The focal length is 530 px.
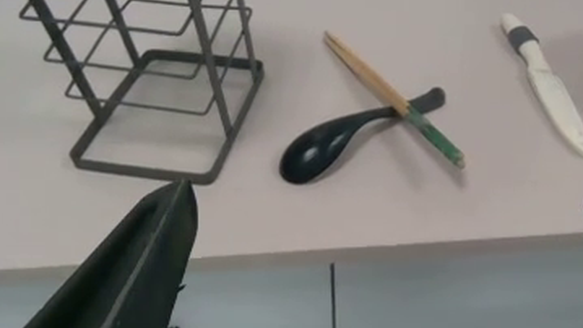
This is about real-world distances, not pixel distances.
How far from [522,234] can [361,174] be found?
130mm

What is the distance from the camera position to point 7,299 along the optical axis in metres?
0.439

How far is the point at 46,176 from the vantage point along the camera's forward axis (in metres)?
0.440

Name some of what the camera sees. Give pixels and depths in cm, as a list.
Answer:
- counter (2, 164): 45.3 cm

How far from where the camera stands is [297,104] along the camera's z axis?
48.9 centimetres

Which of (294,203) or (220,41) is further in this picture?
(220,41)

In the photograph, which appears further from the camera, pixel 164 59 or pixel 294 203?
pixel 164 59

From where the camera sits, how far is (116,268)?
0.098 metres

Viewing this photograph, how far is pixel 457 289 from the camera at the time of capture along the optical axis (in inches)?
17.26

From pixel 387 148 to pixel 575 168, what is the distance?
156 mm

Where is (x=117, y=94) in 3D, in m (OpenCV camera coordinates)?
(-0.152, -0.059, 0.499)

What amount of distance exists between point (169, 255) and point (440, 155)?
353mm

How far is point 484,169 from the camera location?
416 millimetres

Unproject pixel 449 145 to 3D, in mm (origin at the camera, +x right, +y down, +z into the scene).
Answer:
(121, -14, 401)

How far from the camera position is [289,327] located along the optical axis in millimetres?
488

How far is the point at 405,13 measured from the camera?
59.8 cm

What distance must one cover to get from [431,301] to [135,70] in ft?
1.121
